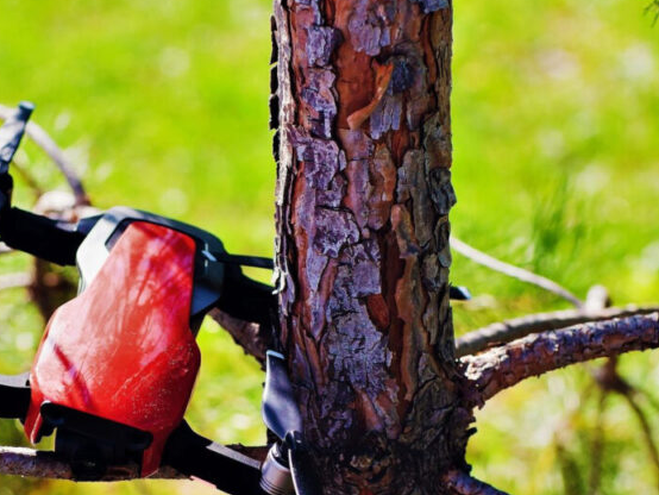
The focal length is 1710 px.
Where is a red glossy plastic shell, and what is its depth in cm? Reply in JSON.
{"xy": [125, 340], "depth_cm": 78.2}
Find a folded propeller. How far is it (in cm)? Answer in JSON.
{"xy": [293, 446], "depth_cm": 76.1}
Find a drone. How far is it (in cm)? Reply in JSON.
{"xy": [114, 351], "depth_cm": 78.2}
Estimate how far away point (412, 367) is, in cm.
80.5
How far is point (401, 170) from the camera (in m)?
0.77
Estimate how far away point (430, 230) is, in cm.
78.6
